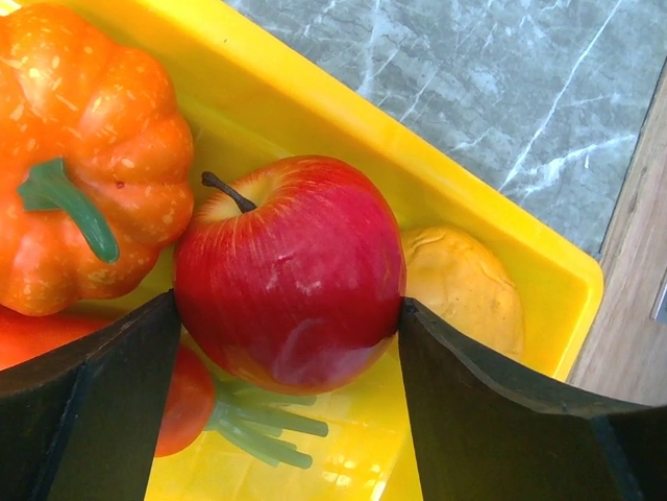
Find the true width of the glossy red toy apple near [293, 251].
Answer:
About 6.8 cm.
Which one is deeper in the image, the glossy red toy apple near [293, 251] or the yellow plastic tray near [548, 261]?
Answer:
The yellow plastic tray.
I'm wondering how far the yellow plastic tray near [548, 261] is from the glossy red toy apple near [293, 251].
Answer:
About 12.3 cm.
